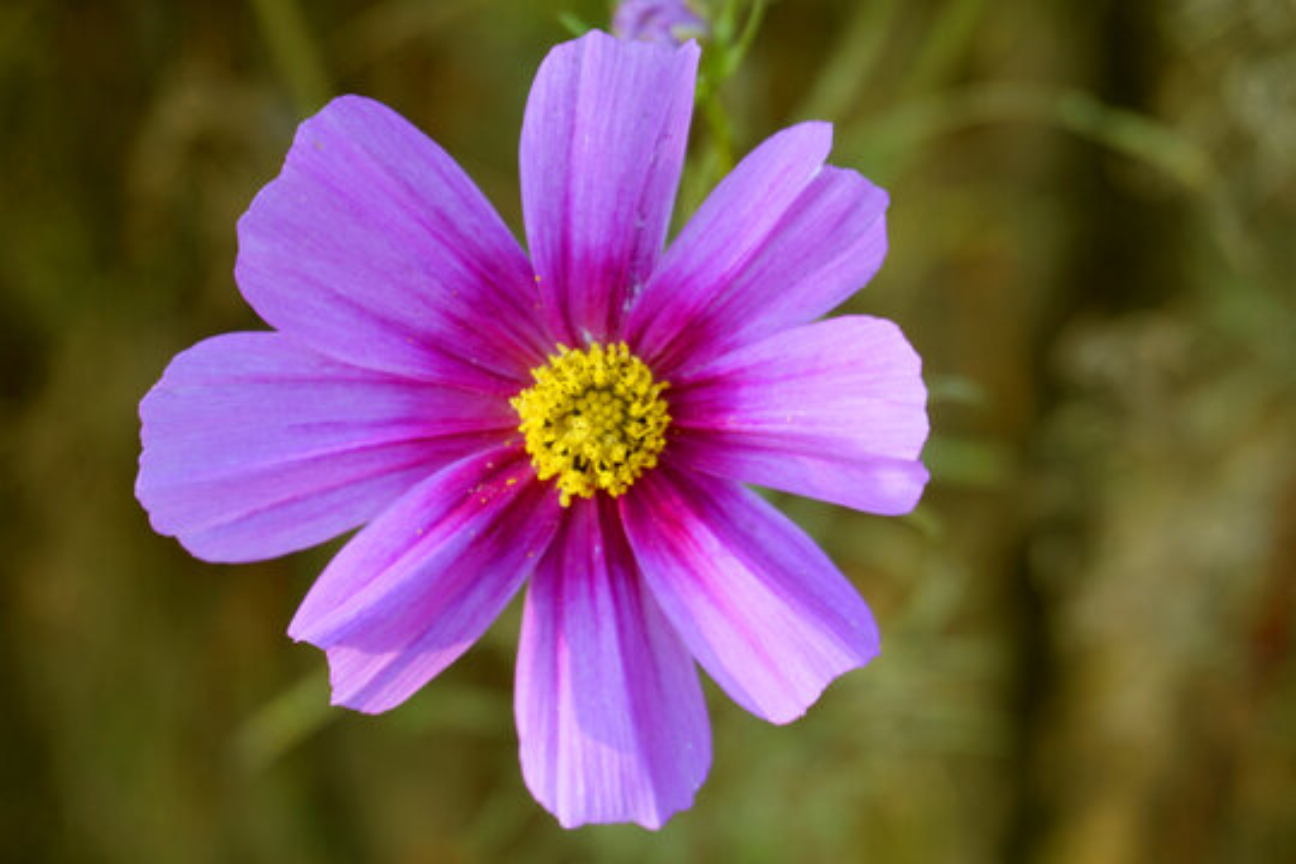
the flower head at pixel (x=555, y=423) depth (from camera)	17 cm
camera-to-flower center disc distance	17 cm
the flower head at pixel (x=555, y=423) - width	7 cm
